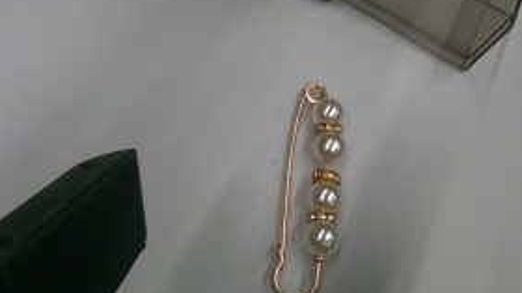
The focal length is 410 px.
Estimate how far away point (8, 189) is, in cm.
12.8
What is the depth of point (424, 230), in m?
0.144
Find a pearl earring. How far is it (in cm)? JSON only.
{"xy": [327, 109], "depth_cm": 15.2}
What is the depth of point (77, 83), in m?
0.144
